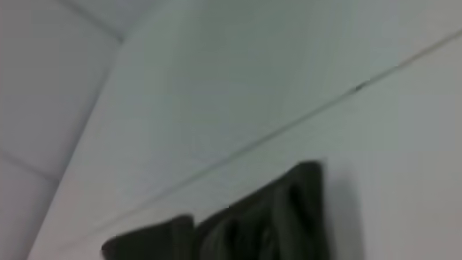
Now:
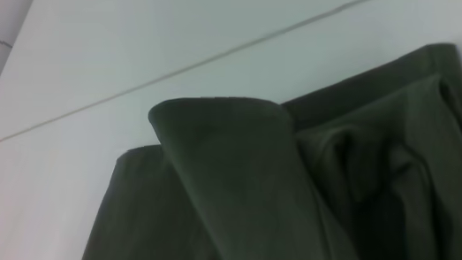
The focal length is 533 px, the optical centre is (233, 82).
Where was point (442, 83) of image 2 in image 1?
[294, 187]
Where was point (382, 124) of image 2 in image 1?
[260, 215]
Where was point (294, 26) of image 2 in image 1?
[240, 153]
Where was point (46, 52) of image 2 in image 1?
[84, 185]
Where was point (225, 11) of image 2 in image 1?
[202, 144]
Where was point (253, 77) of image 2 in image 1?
[213, 192]
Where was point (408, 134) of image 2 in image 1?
[272, 220]
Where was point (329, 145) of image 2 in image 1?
[223, 230]
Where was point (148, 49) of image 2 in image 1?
[152, 176]
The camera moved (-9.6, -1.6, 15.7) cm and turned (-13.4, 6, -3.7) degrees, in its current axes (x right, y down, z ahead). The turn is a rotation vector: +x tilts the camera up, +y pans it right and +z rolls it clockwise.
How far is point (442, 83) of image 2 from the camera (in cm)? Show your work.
In image 1: (294, 187)
Lens distortion: small
Without the rotation = (294, 187) rotated by (13.4, -6, 3.7) degrees = (234, 63)
Parallax in x = 234 - 442 = -208 px
Pixels from centre = 234 - 233 = 1 px
Depth = (focal length * move right - pixels from centre * move ahead) / parallax = (533 * (-9.6) - 1 * 15.7) / (-208) = (-5116.8 - 15.7) / (-208) = -5132.5 / (-208) = 24.7 cm
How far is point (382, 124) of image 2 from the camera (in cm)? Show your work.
In image 1: (260, 215)
Lens distortion: small
Without the rotation = (260, 215) rotated by (13.4, -6, 3.7) degrees = (200, 87)
Parallax in x = 200 - 382 = -182 px
Pixels from centre = 200 - 233 = -33 px
Depth = (focal length * move right - pixels from centre * move ahead) / parallax = (533 * (-9.6) - (-33) * 15.7) / (-182) = (-5116.8 - (-518.1)) / (-182) = -4598.7 / (-182) = 25.3 cm
